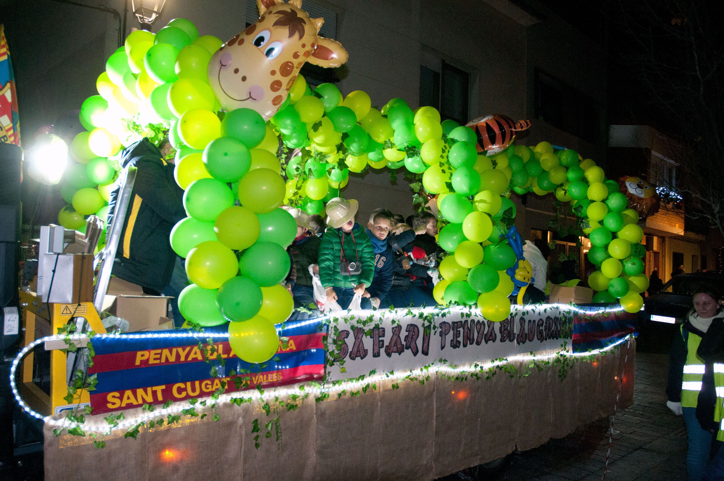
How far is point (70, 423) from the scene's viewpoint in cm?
261

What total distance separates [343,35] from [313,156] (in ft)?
15.6

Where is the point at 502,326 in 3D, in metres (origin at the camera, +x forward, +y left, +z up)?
(5.16, -1.45, -0.88)

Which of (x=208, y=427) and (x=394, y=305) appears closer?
(x=208, y=427)

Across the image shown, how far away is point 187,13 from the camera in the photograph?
7238 mm

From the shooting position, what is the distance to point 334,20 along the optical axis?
9211 millimetres

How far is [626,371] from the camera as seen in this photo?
703 cm

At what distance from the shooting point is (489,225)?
15.6 ft

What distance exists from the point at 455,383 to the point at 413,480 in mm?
902

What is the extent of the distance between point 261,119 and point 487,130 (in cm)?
336

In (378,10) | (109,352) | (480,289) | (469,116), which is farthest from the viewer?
(469,116)

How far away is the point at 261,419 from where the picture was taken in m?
3.32

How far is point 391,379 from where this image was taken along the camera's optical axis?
4129 mm

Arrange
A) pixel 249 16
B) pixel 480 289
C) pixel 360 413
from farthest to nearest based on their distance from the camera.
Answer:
pixel 249 16, pixel 480 289, pixel 360 413

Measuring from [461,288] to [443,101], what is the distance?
7642 millimetres

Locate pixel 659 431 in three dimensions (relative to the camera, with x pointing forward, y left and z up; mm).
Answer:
(6395, -3807, -2436)

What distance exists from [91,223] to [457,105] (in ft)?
31.3

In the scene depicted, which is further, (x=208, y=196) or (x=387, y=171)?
(x=387, y=171)

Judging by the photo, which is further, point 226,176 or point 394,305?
point 394,305

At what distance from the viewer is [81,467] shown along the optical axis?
2607 millimetres

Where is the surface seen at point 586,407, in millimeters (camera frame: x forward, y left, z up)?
(6141, -2752, -2045)

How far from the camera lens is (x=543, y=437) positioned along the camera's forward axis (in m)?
5.45

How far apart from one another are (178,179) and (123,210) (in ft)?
2.39
